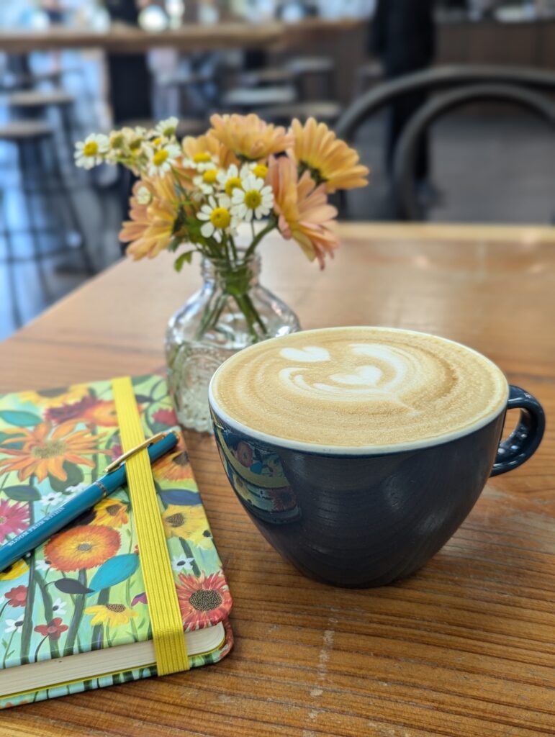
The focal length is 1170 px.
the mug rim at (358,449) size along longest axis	10.4cm
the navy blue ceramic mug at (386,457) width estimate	12.3cm
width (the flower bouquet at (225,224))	15.9cm
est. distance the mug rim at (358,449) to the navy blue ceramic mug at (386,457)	1.0cm
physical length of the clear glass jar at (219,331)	9.4cm
